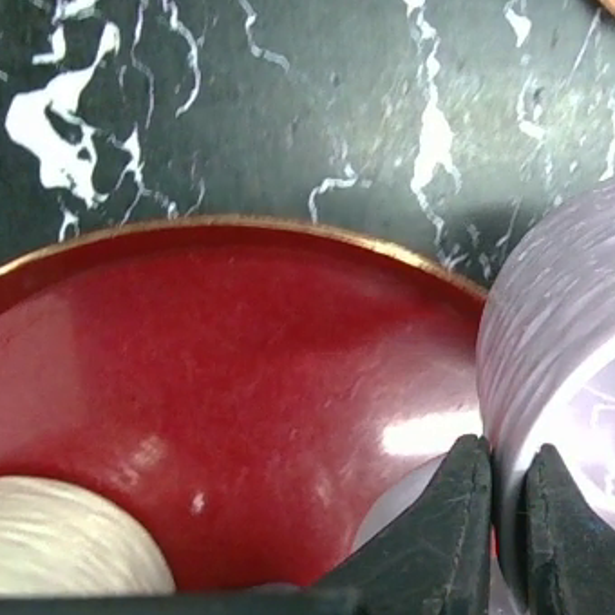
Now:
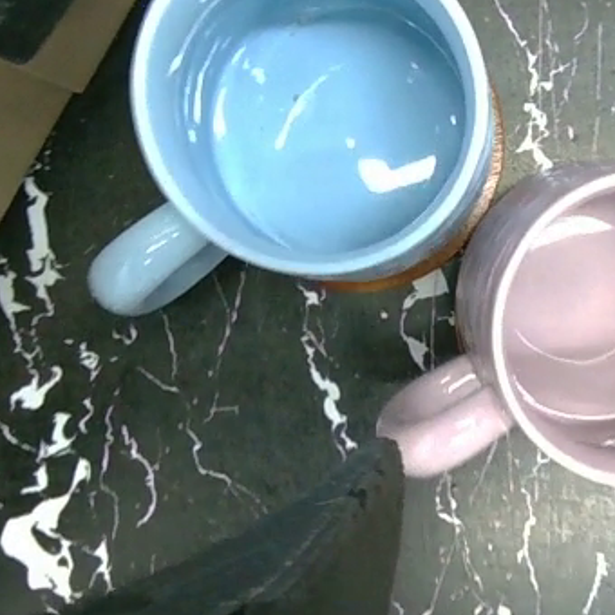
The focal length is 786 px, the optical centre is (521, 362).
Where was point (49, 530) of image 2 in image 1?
[68, 113]
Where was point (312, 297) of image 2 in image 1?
out of view
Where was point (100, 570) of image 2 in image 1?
[130, 168]
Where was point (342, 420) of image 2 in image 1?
[419, 1]
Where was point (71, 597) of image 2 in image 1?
[94, 200]
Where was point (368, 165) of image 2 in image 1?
out of view
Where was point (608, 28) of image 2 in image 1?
out of view
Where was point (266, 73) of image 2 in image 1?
out of view
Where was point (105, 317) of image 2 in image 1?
out of view
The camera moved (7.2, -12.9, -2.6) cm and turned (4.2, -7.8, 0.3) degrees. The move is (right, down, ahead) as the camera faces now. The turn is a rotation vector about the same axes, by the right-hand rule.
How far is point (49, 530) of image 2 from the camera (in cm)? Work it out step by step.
Match in image 1: (68, 113)
Lens distortion: small
Without the rotation = (68, 113) rotated by (-4.2, 7.8, -0.3) degrees = (207, 191)
Disparity in y = 191 - 530 = -339 px
Pixels from centre = 191 - 362 = -171 px
Depth = (focal length · move down - pixels from centre · move ahead) / disparity = (786 · (-12.9) - (-171) · (-2.6)) / (-339) = (-10139.4 - 444.6) / (-339) = -10584 / (-339) = 31.2 cm
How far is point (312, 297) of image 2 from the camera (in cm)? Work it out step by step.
Match in image 1: out of view, so can't triangulate
Estimated depth ≈ 30.2 cm
